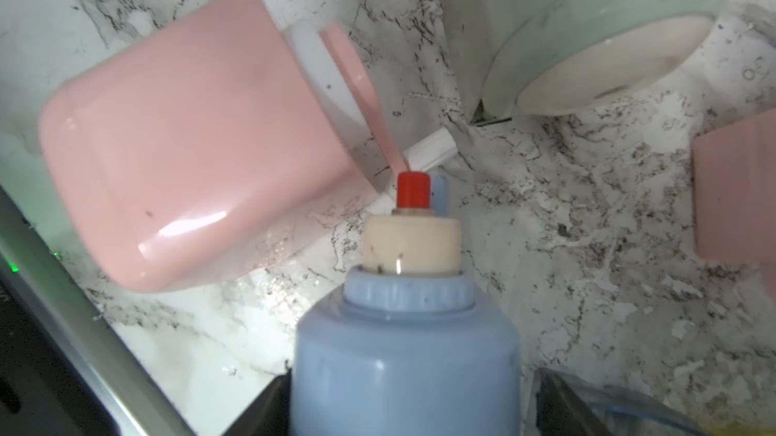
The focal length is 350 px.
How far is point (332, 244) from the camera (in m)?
0.155
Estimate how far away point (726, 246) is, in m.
0.136
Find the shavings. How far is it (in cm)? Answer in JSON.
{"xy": [563, 230], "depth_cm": 15.5}
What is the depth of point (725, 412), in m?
0.148
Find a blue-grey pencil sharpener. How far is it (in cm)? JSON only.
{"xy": [407, 383], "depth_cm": 6.4}
